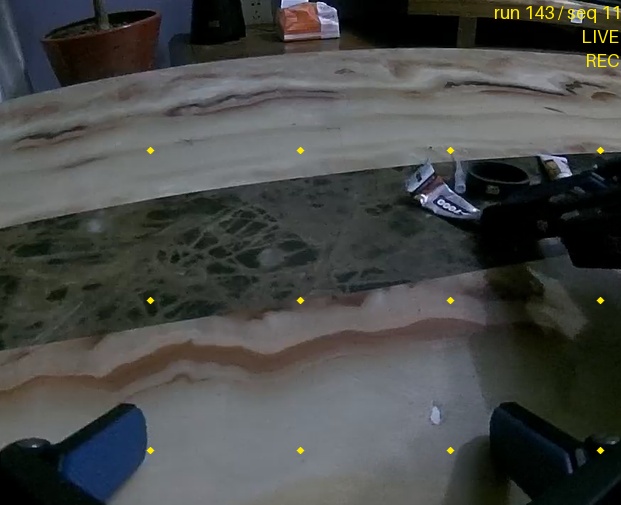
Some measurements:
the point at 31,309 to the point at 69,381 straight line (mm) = 52
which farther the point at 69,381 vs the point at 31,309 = point at 31,309
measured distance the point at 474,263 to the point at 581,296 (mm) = 51
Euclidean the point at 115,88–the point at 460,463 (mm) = 448
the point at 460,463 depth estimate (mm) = 143
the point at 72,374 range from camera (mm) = 174
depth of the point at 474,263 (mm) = 226
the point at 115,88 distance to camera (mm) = 460
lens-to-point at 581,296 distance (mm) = 205
